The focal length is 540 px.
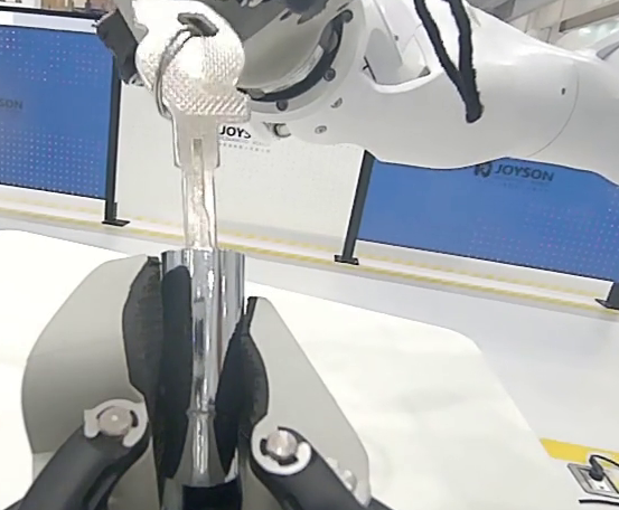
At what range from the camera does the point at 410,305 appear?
2677 mm

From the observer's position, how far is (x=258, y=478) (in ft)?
0.266

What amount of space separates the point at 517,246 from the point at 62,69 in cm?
270.5

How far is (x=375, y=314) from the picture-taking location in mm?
651

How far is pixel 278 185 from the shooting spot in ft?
10.267

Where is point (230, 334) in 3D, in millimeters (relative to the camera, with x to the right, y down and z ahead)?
(-17, 17, 113)

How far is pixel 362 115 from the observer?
12.59 inches

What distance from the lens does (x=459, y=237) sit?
315.8 centimetres

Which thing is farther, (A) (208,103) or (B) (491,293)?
(B) (491,293)

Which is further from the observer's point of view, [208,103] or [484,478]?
[484,478]

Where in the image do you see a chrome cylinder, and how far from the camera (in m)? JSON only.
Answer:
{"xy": [203, 372], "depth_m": 0.109}

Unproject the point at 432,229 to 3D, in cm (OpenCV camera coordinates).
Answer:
(66.2, -13.1, 314.6)

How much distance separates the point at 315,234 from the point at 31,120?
5.869 ft

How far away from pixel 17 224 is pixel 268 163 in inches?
56.96

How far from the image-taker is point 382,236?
316.5cm

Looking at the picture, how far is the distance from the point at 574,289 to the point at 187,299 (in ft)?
11.631

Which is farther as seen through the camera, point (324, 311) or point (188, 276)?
point (324, 311)

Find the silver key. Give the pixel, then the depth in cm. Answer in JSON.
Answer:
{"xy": [197, 105], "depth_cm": 11.7}

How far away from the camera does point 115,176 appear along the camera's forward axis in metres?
3.058
